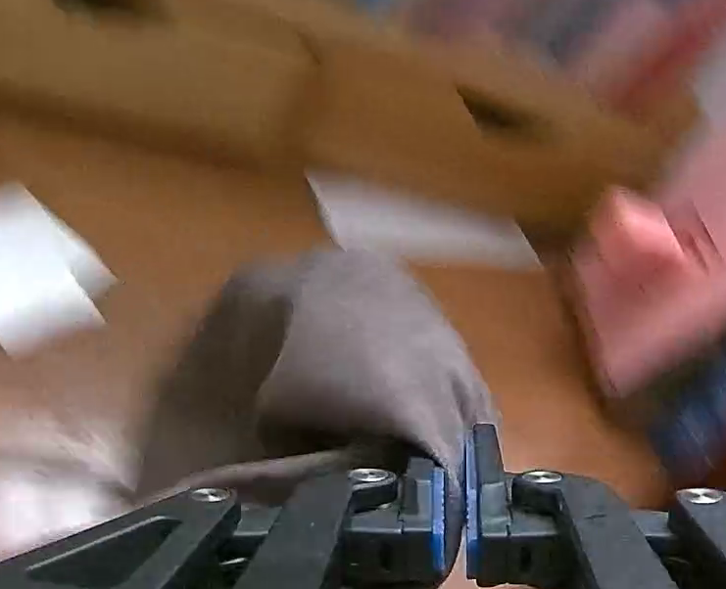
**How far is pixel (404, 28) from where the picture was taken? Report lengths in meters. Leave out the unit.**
0.399

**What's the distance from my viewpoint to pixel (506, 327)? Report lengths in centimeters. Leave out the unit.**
41.9

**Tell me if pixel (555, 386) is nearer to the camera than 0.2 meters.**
No.

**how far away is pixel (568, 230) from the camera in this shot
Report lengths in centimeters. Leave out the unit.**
49.3

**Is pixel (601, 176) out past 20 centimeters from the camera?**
Yes.

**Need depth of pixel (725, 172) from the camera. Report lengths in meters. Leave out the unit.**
0.404

